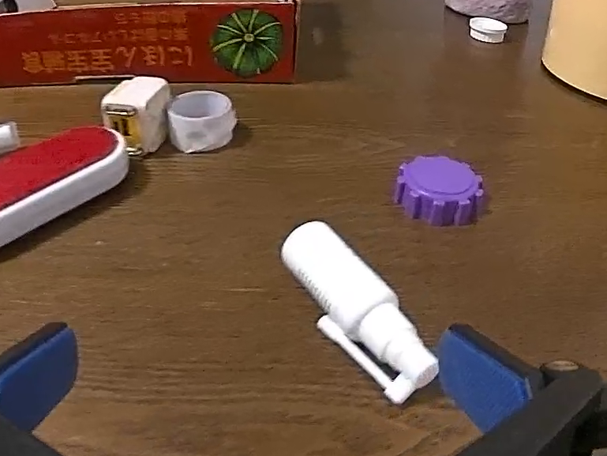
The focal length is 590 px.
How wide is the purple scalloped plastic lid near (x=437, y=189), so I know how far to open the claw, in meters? Just about 0.053 meters.
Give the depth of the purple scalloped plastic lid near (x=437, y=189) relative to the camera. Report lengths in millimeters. Its depth is about 327 millimeters.
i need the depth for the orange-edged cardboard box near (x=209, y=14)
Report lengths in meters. Maybe 0.448 meters.
